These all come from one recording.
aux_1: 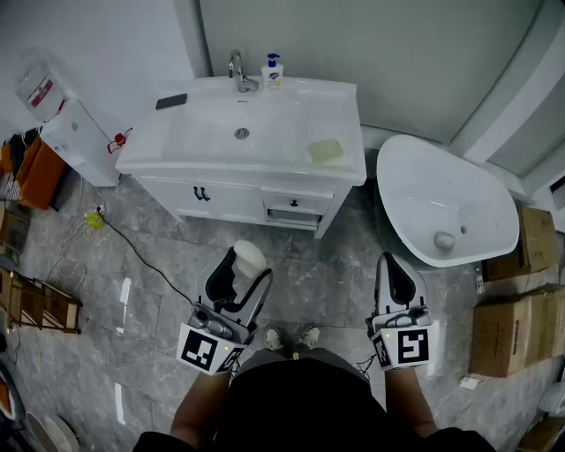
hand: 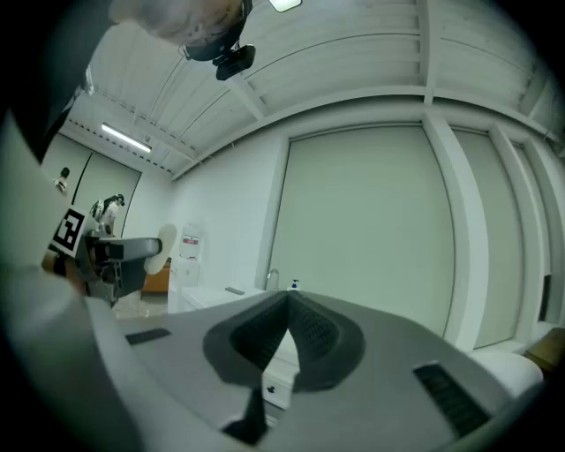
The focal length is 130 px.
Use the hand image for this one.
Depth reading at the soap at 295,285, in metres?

0.86

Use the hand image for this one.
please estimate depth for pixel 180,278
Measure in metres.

1.30

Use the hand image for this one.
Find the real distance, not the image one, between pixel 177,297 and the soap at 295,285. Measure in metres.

1.46

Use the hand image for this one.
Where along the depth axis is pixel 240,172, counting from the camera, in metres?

1.68

